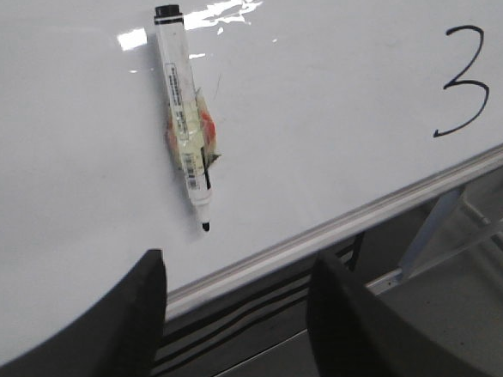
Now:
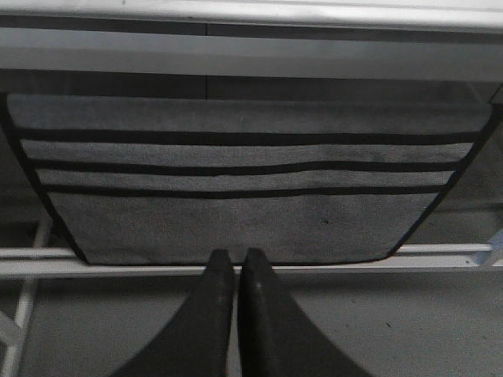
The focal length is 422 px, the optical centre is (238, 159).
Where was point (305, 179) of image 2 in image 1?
[243, 322]
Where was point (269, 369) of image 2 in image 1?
on the gripper
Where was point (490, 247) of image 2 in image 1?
[401, 269]
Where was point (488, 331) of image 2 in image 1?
[431, 294]
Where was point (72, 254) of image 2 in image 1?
out of view
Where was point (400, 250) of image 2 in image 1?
hidden
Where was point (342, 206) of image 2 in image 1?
[279, 317]
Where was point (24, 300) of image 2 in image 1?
out of view
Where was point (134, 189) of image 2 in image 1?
out of view
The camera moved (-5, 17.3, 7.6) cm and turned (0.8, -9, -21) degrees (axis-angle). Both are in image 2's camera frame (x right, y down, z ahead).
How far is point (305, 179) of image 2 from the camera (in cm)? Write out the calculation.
Same point in image 1: (243, 322)
Lens distortion: small
Corrected for the turn = (243, 322) rotated by (-0.8, 9, 21) degrees = (248, 332)
Parallax in y = 332 - 179 = 153 px
Pixels from centre = 332 - 159 = 173 px
Depth = (focal length × move down - pixels from centre × move ahead) / parallax = (422 × 17.3 - 173 × 7.6) / 153 = (7300.6 - 1314.8) / 153 = 5985.8 / 153 = 39.1 cm
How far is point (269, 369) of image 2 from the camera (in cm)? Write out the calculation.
Same point in image 1: it moves with the camera, so can't triangulate
Depth ≈ 6.5 cm
